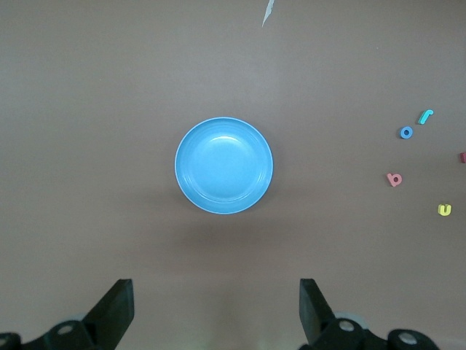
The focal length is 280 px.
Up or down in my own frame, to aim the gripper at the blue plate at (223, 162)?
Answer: Up.
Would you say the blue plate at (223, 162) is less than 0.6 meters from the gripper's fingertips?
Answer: Yes.
